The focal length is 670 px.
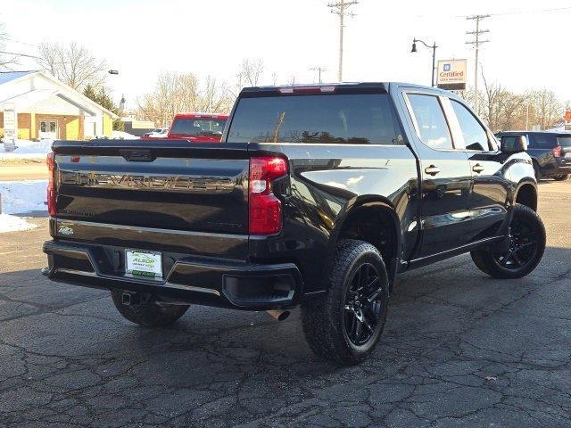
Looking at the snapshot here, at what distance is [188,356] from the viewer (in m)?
4.76

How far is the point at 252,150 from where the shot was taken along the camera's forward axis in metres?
3.80

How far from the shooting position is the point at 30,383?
421cm

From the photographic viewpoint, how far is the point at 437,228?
18.4 feet

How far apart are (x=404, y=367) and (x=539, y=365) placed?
3.08ft

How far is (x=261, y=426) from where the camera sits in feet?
11.7

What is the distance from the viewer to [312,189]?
4.07 m

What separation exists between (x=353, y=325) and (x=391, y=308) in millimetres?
1676

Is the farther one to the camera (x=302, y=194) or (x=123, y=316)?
(x=123, y=316)

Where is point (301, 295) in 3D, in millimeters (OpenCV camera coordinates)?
(93, 488, 4004)

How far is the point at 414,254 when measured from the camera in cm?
545

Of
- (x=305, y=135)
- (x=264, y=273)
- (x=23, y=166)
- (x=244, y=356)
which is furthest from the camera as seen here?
(x=23, y=166)

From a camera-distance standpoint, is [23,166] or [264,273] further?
[23,166]

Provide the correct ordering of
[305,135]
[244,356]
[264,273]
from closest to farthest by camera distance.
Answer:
[264,273]
[244,356]
[305,135]

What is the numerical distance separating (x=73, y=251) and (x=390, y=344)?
2.39m

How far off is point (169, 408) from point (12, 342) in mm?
1875

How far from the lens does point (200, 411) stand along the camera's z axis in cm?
377

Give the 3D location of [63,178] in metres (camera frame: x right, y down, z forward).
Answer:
(-1.50, -0.24, 4.54)

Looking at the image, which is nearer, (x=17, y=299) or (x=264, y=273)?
(x=264, y=273)

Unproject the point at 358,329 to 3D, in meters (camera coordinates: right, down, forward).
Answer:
(0.50, 0.79, 4.56)

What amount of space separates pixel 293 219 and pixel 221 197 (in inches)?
17.4

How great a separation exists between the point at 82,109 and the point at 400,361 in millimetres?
50170

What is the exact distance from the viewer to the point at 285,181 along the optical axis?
389cm
